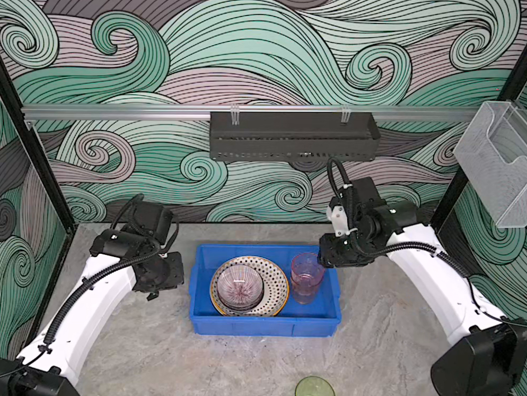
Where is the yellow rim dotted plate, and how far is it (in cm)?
(275, 281), 103.7 cm
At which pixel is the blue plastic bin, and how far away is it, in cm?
(207, 316), 100.5 cm
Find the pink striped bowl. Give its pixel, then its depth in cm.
(240, 286), 98.7 cm
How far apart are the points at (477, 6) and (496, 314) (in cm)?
68.4
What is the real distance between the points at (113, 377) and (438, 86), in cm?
104.4
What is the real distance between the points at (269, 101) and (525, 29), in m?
0.568
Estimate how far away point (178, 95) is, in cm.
95.8
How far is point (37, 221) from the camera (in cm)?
109.5
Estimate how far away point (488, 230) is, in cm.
103.0
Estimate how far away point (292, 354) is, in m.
0.952
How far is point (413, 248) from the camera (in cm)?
56.0
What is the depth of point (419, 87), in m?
0.935
